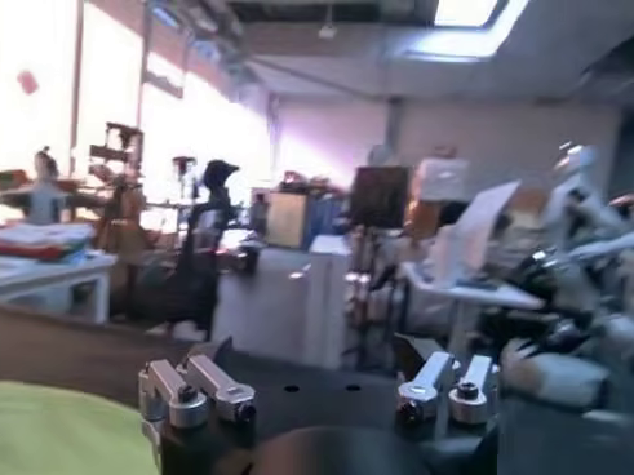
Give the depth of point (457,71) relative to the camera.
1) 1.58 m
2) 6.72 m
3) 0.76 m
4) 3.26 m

2

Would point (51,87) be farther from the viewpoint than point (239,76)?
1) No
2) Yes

1

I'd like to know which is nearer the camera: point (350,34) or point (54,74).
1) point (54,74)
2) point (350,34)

1

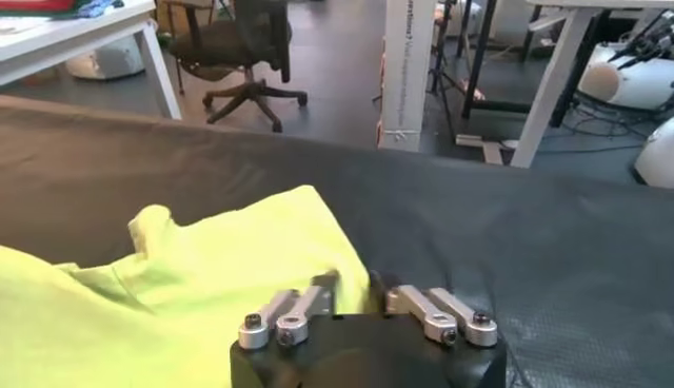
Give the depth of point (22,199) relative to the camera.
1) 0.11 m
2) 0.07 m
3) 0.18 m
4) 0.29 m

4

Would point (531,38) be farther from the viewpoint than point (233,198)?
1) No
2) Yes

2

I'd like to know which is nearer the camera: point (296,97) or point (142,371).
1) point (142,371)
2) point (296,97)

1

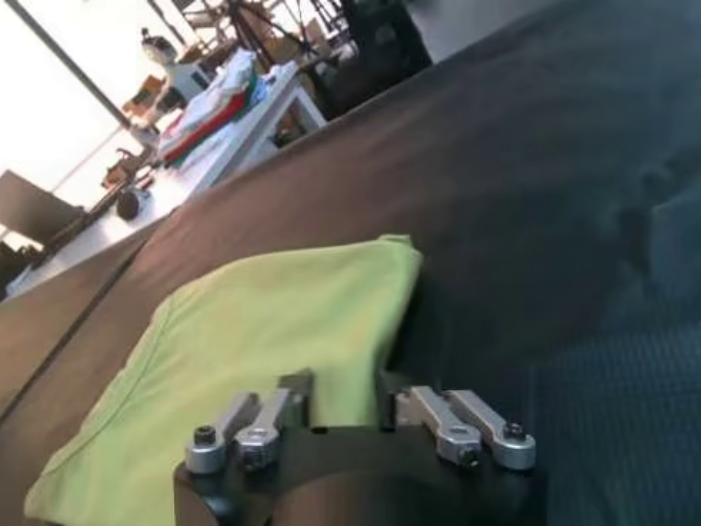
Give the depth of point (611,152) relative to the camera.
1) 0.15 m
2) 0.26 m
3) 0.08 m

2

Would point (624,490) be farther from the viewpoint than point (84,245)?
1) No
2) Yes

1

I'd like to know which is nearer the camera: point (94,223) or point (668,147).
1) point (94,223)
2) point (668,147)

2

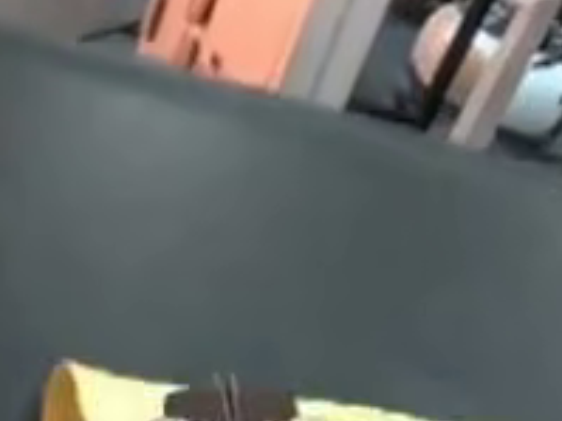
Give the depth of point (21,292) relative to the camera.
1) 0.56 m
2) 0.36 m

2

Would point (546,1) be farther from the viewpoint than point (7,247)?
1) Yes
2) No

1

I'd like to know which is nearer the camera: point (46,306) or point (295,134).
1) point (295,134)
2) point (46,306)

2

